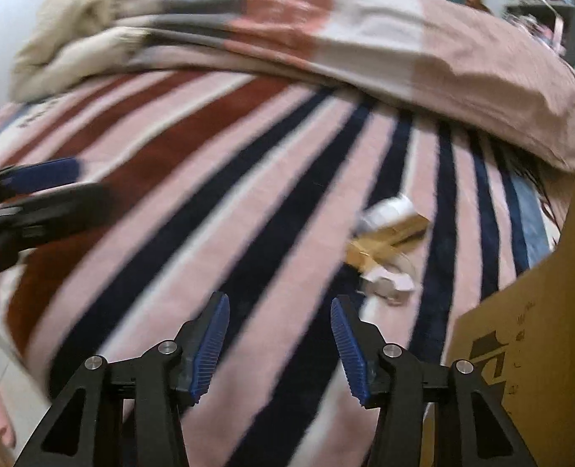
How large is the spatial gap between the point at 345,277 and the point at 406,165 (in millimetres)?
172

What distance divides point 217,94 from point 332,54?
18.5 centimetres

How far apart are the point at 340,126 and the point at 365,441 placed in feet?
1.058

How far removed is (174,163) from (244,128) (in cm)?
9.3

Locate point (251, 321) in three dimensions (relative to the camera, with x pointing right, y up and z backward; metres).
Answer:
(-0.022, -0.055, -0.155)

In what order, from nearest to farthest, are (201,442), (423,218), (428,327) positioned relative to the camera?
1. (201,442)
2. (428,327)
3. (423,218)

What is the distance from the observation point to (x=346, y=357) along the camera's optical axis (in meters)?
0.087

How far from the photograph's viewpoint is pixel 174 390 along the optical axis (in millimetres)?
59

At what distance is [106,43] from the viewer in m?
0.304

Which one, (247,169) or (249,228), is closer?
(249,228)

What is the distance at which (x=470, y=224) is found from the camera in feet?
0.743

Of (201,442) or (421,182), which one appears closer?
(201,442)

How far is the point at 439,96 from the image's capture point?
29.5cm

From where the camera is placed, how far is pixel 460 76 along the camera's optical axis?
0.260 meters

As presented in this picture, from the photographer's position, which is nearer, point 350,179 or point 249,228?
point 249,228

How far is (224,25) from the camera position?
0.324 meters

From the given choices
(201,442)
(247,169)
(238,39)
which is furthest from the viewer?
(238,39)

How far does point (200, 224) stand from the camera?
0.629ft

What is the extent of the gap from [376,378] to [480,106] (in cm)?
40.8

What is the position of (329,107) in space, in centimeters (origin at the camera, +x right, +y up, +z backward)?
(6.0, 17.7, -33.2)

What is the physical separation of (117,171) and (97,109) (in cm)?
19.8

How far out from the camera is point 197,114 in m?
0.286

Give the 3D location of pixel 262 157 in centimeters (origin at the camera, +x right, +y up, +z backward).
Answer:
(-2.4, 7.4, -24.5)
